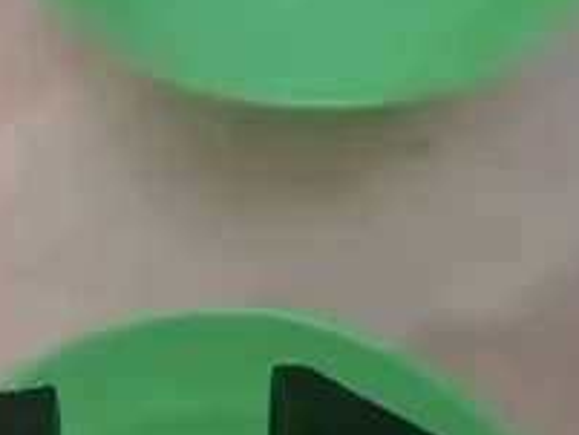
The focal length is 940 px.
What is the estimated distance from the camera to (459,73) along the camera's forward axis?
0.21 meters

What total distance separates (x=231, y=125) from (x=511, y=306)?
71 millimetres

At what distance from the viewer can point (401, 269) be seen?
21.3 centimetres

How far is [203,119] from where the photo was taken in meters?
0.21

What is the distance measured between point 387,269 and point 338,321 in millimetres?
16

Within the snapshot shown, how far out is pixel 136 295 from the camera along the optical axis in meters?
0.20

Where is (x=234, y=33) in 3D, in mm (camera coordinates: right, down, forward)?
(-13, -42, 215)

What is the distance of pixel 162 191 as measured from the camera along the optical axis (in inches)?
8.23

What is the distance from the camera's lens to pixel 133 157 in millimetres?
209

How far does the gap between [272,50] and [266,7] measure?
0.41 inches

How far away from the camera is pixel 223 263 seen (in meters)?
0.21

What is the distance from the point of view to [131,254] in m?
0.20

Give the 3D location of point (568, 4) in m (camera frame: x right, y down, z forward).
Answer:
(0.052, -0.041, 0.199)

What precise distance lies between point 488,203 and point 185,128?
68mm

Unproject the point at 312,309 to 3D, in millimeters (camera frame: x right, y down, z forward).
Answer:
(4, 20, 208)

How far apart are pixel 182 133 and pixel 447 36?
0.06 m

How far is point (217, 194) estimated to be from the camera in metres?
0.21

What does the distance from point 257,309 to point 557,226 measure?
0.07 meters
